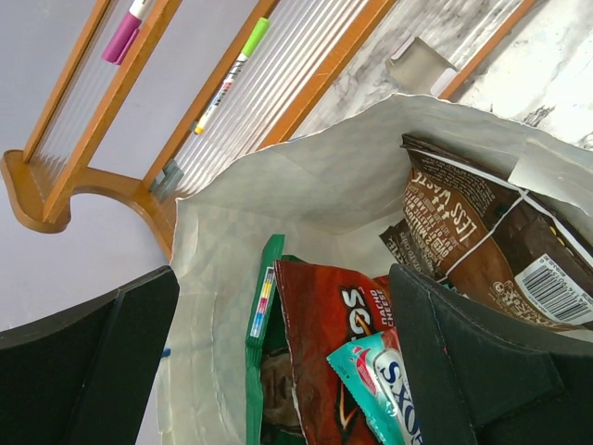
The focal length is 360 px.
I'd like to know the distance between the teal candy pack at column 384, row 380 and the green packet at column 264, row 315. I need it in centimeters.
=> 10.8
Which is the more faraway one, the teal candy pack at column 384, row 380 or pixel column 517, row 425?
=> teal candy pack at column 384, row 380
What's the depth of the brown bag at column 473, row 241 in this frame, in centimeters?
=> 26.1
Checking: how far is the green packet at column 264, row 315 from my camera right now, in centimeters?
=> 27.3
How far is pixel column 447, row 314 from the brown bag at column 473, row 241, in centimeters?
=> 19.0
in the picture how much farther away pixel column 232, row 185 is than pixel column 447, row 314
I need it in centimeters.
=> 15.6
